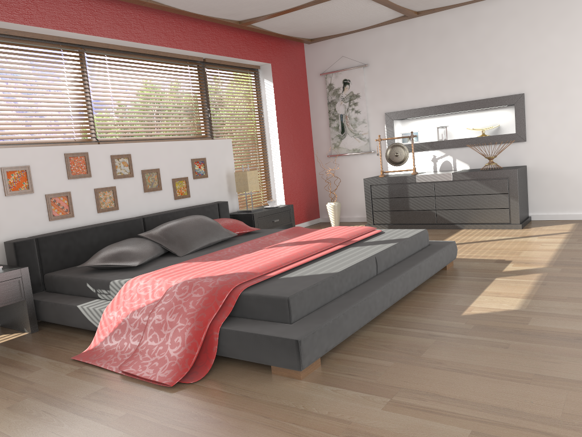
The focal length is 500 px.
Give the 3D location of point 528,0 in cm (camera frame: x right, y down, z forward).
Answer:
(246, -225, 522)

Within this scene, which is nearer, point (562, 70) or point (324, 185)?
point (562, 70)

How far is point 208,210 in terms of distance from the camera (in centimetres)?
486

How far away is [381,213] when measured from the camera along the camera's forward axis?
19.4ft

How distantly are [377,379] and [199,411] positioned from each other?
728 mm

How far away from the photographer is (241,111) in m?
6.00

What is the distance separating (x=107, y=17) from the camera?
431 cm

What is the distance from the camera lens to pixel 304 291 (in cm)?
242

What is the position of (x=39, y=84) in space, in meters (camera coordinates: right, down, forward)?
(-1.99, -1.06, 3.98)

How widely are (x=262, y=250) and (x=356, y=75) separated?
3842 mm

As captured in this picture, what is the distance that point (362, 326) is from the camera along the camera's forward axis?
272 cm

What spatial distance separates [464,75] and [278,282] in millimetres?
4168

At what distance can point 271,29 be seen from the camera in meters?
5.60

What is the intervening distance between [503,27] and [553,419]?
4811 mm

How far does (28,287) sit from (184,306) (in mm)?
1317

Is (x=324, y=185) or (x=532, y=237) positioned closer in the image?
(x=532, y=237)

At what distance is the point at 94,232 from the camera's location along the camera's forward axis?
12.6 feet

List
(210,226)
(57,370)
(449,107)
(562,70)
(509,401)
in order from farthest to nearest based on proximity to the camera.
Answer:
(449,107) → (562,70) → (210,226) → (57,370) → (509,401)

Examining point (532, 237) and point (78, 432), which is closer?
point (78, 432)

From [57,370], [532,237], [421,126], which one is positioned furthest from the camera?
[421,126]

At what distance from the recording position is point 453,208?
5435mm

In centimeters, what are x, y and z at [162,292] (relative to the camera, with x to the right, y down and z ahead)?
(-69, 40, 272)

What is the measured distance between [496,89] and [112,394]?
5004mm
